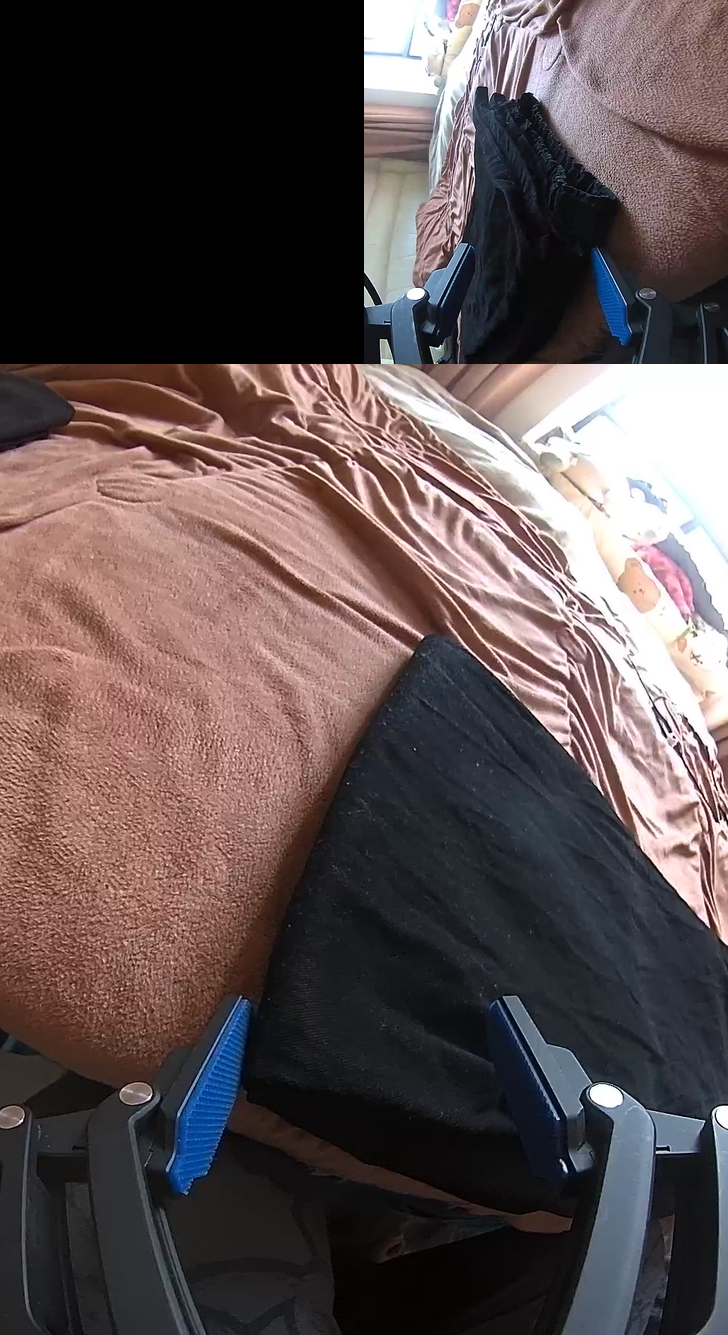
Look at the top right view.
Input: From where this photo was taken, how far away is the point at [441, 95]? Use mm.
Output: 1579
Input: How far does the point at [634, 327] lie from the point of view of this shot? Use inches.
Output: 2.5
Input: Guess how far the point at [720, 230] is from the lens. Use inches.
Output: 3.5
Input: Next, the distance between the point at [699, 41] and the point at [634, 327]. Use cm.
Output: 13.5
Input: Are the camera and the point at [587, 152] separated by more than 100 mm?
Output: yep
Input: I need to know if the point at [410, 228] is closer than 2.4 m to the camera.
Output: yep
